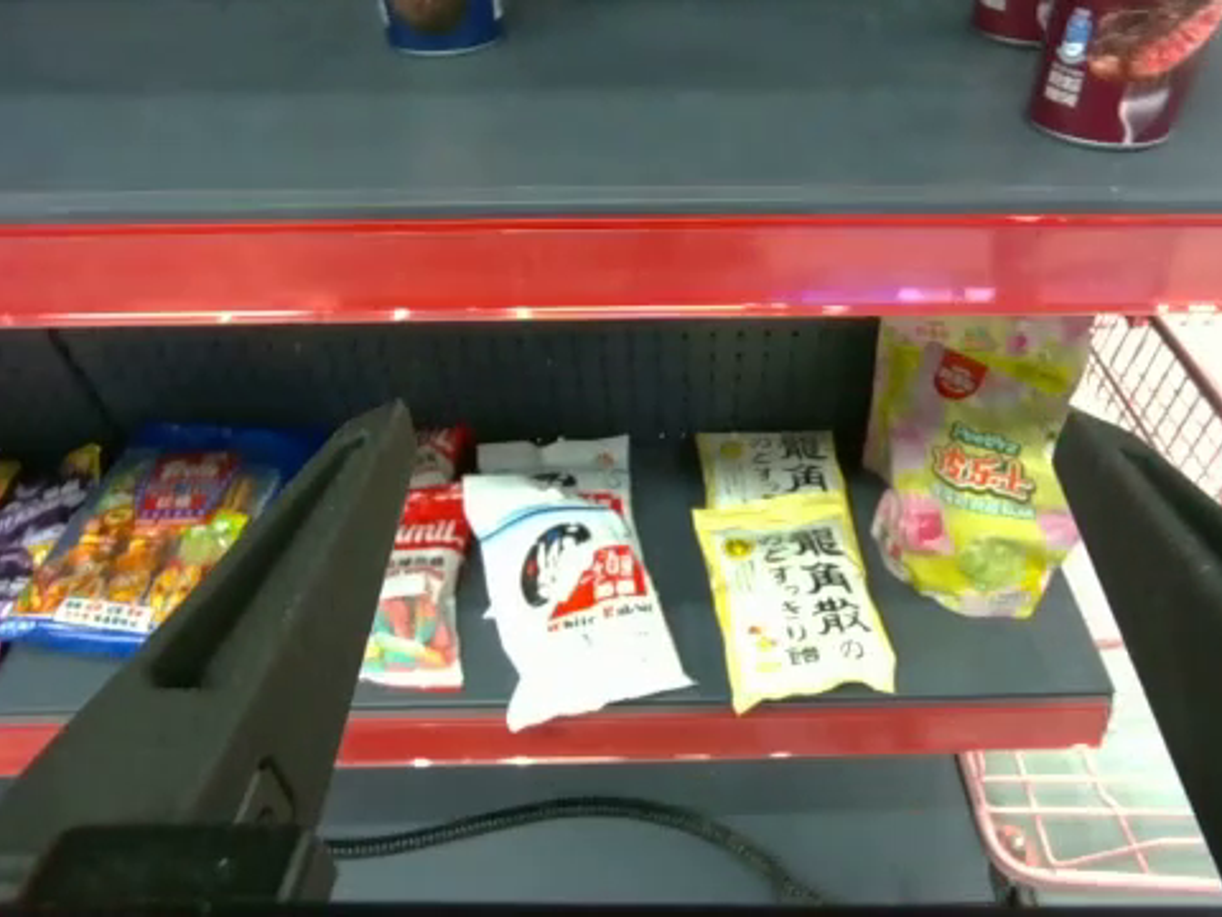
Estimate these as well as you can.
> What does the white candy bag seen at column 574, row 610 measure across? Answer in a sentence.
My estimate is 4.7 inches.
> I'm curious how long the white candy bag seen at column 574, row 610 is. Tell me briefly.
About 7.0 inches.
> the white candy bag seen at column 574, row 610 or the can seen at column 1118, row 64 nearer to camera
Answer in a sentence.
That's the can.
> how far is it the can seen at column 1118, row 64 to the white candy bag seen at column 574, row 610
Tell me briefly.
About 18.4 inches apart.
